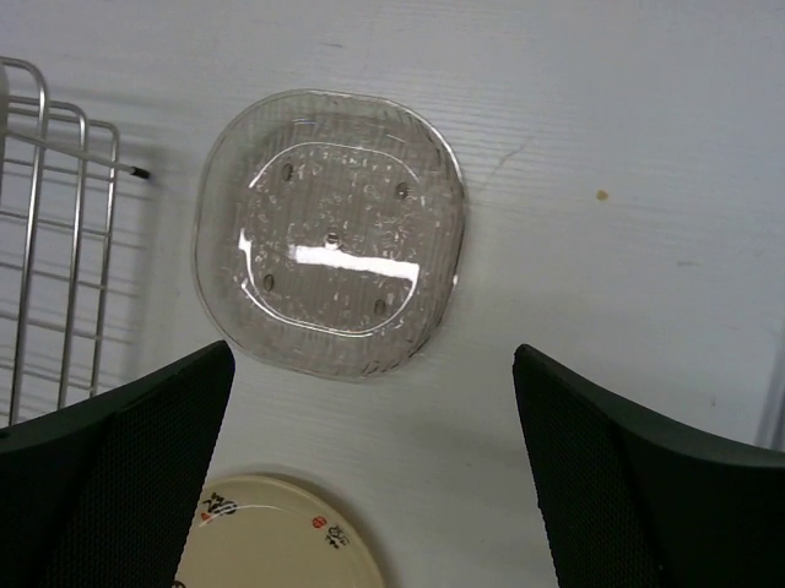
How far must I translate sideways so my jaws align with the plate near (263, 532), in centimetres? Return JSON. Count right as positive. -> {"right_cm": -7.1}
